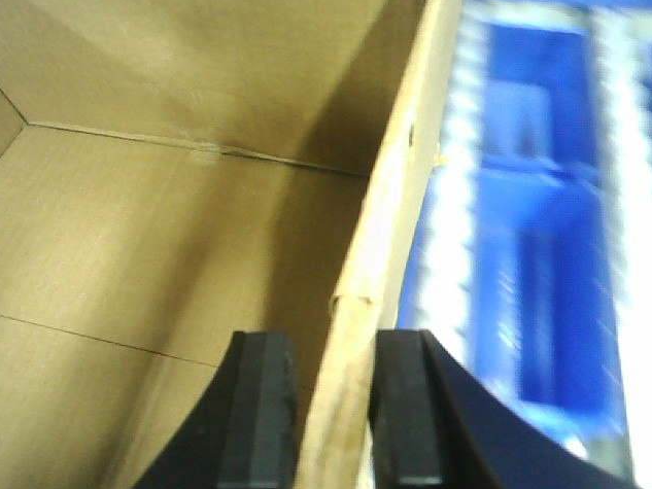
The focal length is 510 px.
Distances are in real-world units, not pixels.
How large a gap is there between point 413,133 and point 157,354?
0.24 meters

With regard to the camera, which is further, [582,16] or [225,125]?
[582,16]

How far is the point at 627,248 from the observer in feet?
1.33

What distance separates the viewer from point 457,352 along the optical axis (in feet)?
1.13

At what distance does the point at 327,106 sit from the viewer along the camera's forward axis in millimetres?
305

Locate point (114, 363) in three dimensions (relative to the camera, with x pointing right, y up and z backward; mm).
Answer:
(-126, -71, -307)

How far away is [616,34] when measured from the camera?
1.569 feet

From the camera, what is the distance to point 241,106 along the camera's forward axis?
1.073 ft

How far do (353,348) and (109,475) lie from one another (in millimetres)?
228

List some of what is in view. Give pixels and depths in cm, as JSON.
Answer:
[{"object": "carton", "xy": [150, 223], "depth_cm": 34.3}]

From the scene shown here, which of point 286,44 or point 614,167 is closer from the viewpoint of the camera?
point 286,44

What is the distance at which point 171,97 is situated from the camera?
0.35 m

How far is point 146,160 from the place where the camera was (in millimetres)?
358

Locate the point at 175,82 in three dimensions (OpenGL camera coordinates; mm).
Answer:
(-99, 107, -332)

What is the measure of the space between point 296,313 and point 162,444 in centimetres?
10.4

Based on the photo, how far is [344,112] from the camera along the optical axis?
30.6 cm

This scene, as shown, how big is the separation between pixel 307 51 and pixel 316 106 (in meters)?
0.04

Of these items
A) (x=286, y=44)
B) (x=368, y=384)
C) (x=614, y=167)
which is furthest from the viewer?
(x=614, y=167)
